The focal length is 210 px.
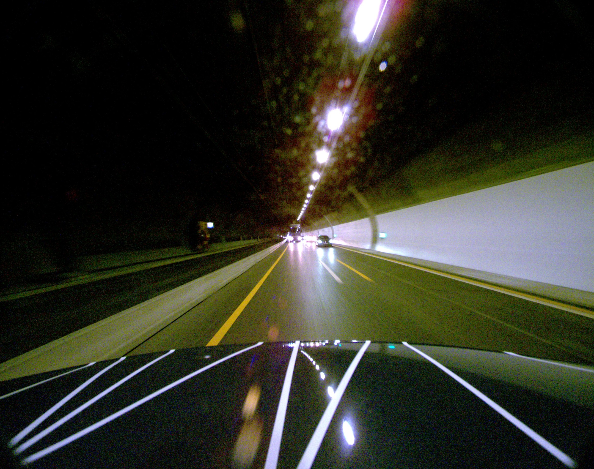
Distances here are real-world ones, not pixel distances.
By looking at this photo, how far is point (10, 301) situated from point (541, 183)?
15.3m

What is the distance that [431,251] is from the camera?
10.7 meters

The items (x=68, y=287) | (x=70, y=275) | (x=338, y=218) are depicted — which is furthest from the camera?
(x=338, y=218)

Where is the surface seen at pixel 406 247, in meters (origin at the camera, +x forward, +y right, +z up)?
(13.11, 6.84, -0.67)

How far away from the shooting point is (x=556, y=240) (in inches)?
219

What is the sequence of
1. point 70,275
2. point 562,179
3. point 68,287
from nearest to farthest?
point 562,179 < point 68,287 < point 70,275

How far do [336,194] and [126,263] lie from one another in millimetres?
18730

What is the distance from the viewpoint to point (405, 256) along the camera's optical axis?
42.5ft

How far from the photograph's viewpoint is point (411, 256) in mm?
12344

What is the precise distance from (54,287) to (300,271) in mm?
9057

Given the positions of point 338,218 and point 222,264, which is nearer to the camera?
point 222,264

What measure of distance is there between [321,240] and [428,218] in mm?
17400

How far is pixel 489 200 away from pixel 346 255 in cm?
940

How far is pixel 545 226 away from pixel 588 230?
86cm

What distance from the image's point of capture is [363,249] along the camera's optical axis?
20.4 m

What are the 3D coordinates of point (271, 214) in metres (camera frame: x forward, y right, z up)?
(52.95, -6.83, 5.74)

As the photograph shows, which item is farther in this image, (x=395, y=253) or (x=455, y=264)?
(x=395, y=253)

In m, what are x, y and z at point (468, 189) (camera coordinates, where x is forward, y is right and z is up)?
(7.95, 6.50, 1.78)

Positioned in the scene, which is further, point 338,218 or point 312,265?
point 338,218

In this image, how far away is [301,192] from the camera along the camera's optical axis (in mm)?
30302

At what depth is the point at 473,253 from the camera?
8152mm

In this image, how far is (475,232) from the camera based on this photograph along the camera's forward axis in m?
8.13

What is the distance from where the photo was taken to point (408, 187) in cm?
1135
